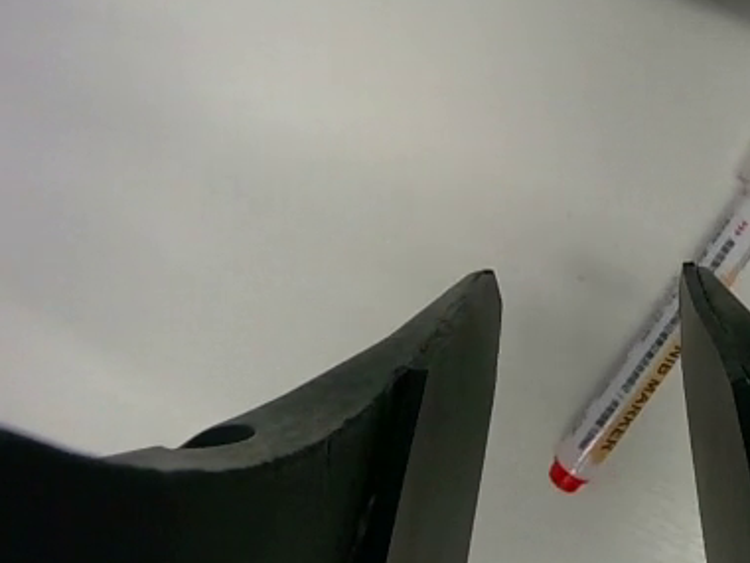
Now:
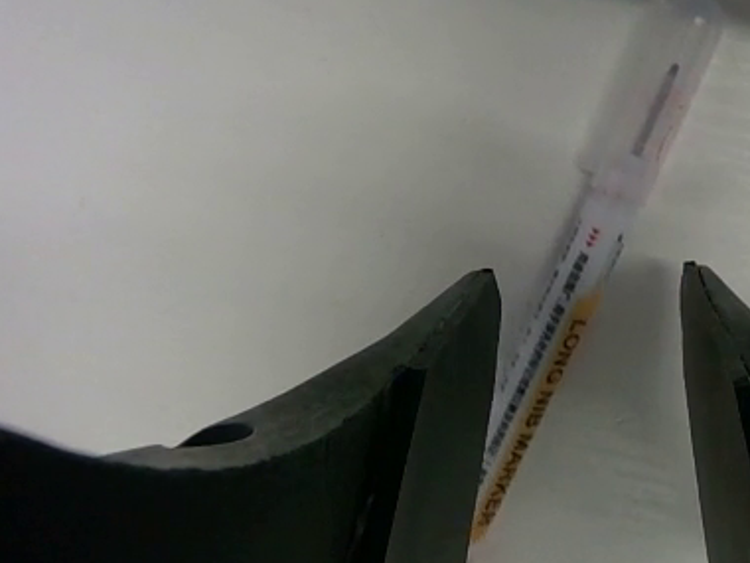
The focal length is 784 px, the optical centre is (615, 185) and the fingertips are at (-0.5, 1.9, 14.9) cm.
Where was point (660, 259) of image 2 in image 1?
out of view
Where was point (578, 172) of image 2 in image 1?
[735, 178]
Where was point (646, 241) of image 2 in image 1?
out of view
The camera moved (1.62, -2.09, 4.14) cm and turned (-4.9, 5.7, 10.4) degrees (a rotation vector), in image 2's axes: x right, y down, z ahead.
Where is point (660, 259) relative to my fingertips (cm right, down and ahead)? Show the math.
Match in image 1: out of view, so can't triangulate
Depth by eye ≈ 16.7 cm
Right of the camera = (x - centre x) × depth / focal length = (660 - 615) × 16.7 / 784 = 1.0 cm
Down from the camera = (y - centre y) × depth / focal length = (259 - 185) × 16.7 / 784 = 1.6 cm
From the fingertips = (right, down, depth) - fingertips = (1.0, 1.6, 16.7) - (-0.5, 1.9, 14.9) = (1.5, -0.3, 1.8) cm
Is that point where the fingertips would close? maybe
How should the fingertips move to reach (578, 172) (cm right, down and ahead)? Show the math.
Match in image 1: (735, 178)
Lens distortion: small
Without the rotation = (735, 178) rotated by (4.9, -5.7, -10.4) degrees = (648, 97)
Shift in y = 97 - 172 = -75 px
Pixels from centre = 97 - 185 = -88 px
Depth = (focal length × move down - pixels from centre × move ahead) / shift = (784 × (-2.09) - (-88) × 4.14) / (-75) = (-1638.56 - (-364.32)) / (-75) = -1274.24 / (-75) = 17.0 cm
Right of the camera = (x - centre x) × depth / focal length = (578 - 615) × 17.0 / 784 = -0.8 cm
Down from the camera = (y - centre y) × depth / focal length = (172 - 185) × 17.0 / 784 = -0.3 cm
From the fingertips = (right, down, depth) - fingertips = (-0.8, -0.3, 17.0) - (-0.5, 1.9, 14.9) = (-0.3, -2.2, 2.1) cm
Is that point where the fingertips would close? no
